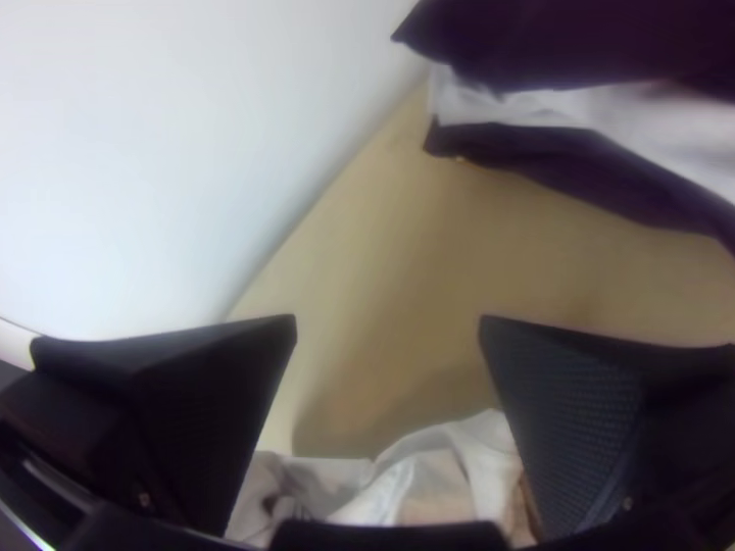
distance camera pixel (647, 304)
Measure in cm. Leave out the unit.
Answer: 15.6
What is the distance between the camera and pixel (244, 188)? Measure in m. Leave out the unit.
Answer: 0.599
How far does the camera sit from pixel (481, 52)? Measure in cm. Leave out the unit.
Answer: 14.5
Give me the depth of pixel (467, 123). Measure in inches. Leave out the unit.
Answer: 8.0
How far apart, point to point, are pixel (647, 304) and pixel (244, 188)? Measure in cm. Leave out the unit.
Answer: 61.5
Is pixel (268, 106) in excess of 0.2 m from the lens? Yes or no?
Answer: Yes
